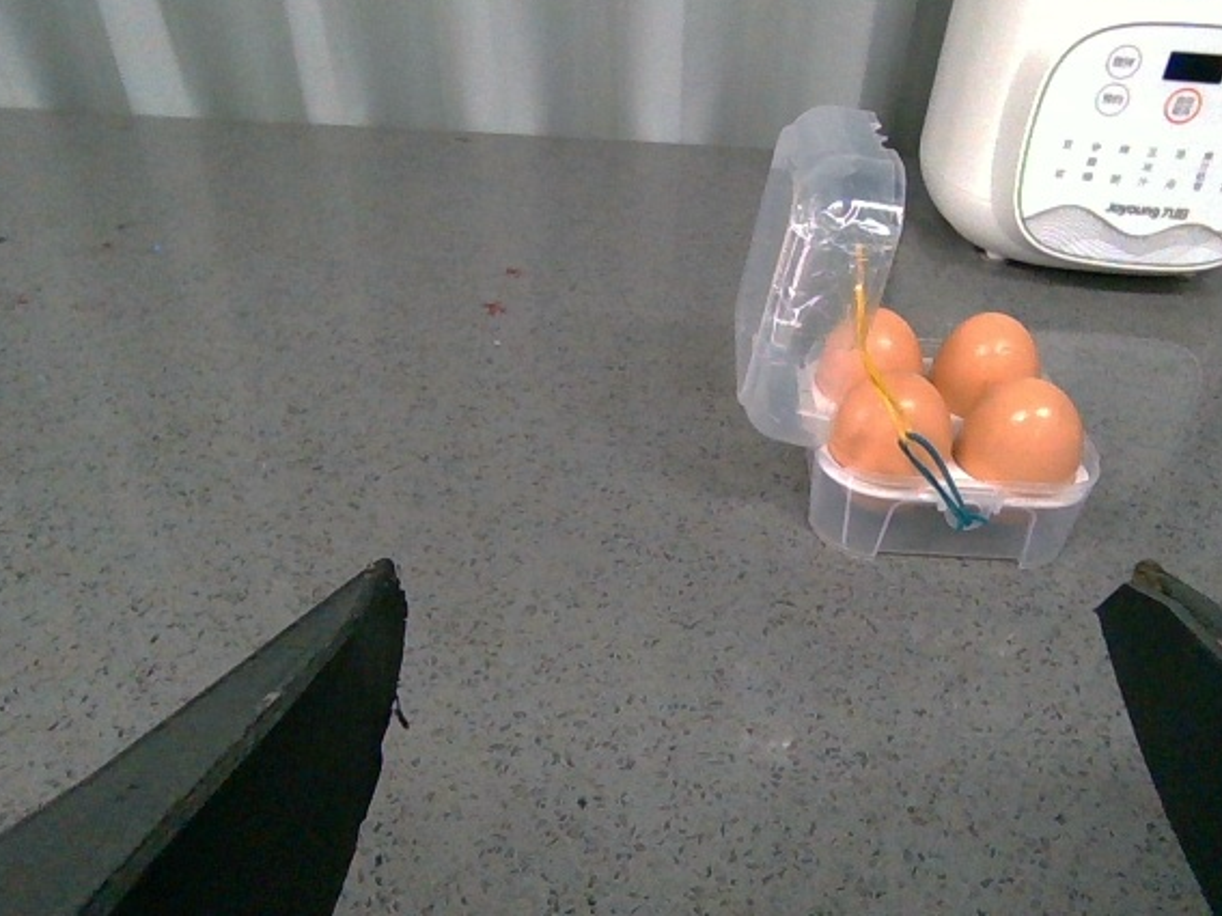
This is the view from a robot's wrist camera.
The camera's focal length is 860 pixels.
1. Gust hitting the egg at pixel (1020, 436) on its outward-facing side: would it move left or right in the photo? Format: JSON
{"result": "left"}
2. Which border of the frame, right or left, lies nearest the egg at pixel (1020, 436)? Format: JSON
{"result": "right"}
